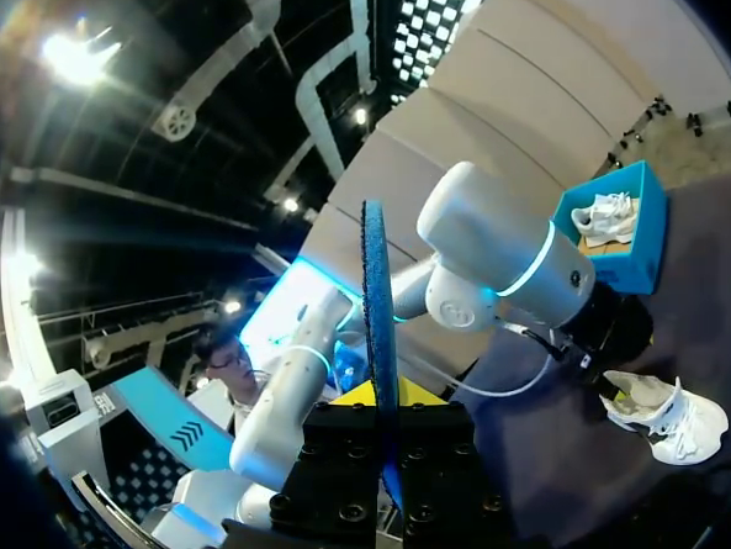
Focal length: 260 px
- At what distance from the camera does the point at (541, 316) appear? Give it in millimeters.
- 220 mm
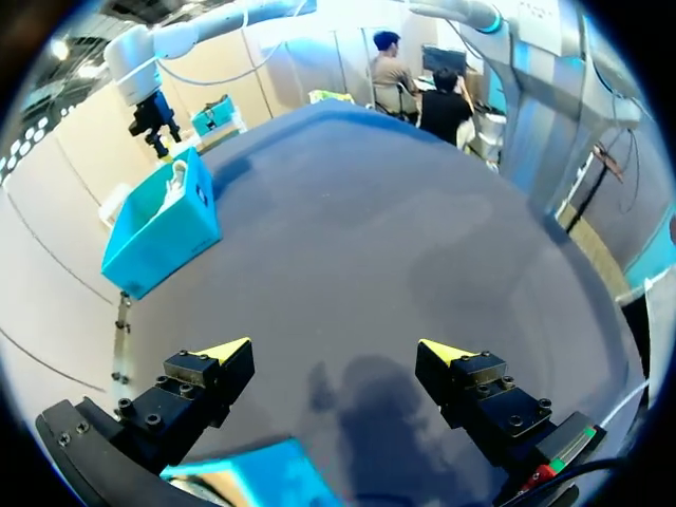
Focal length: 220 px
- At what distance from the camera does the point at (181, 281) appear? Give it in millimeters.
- 400 mm
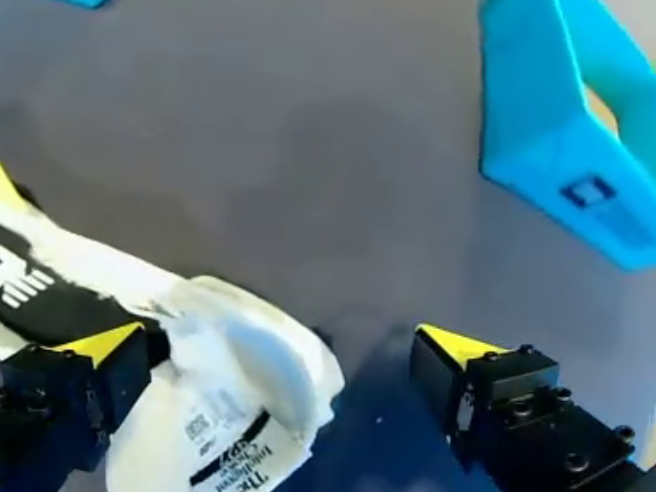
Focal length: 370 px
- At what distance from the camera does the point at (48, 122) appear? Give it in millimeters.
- 216 mm
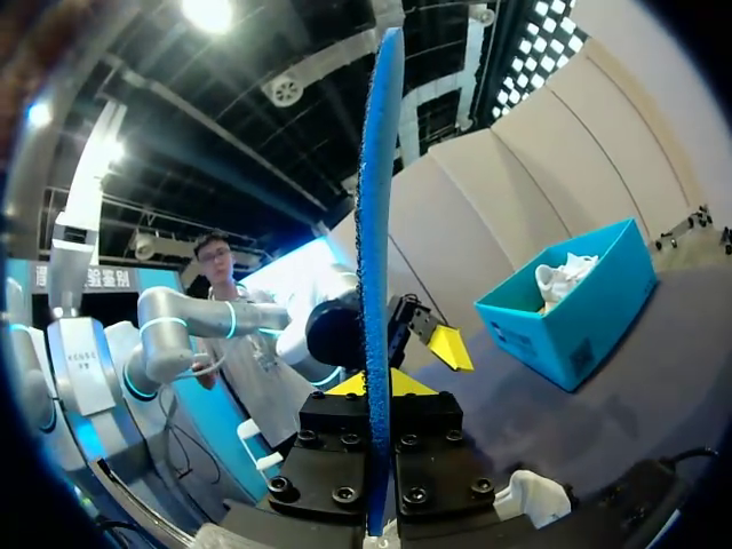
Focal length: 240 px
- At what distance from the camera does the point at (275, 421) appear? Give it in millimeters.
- 785 mm
